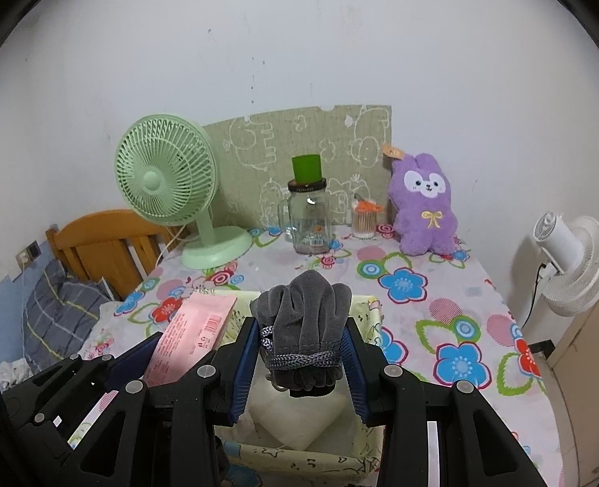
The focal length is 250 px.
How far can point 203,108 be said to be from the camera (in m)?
0.50

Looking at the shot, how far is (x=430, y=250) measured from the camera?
438mm

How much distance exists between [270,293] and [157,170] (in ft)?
1.15

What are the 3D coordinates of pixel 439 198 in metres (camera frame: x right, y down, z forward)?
(0.273, -0.092, 0.419)

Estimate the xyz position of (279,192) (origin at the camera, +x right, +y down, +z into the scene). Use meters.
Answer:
(-0.047, -0.126, 0.590)

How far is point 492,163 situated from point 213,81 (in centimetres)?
70.6

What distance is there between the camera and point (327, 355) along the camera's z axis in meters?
0.10

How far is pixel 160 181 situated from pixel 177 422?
0.40 m

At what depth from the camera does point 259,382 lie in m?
0.21

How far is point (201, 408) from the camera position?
0.06m

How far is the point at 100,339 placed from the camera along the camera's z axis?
31.1 cm

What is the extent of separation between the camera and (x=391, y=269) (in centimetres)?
41.1

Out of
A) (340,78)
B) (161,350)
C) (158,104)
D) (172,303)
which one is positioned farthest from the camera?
(158,104)

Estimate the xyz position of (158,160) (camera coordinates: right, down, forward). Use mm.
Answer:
(-230, -141, 341)

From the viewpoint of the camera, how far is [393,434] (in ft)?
0.15

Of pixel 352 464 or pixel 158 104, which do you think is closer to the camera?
pixel 352 464

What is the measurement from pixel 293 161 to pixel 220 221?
0.31 m

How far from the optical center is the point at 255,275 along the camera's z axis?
44.9cm

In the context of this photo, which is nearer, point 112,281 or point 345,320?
point 345,320

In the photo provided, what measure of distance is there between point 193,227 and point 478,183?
784 millimetres

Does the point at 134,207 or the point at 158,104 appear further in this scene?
the point at 158,104

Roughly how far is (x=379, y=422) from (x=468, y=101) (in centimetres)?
63.6

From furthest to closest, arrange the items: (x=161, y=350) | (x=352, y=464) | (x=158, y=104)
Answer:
(x=158, y=104) → (x=161, y=350) → (x=352, y=464)
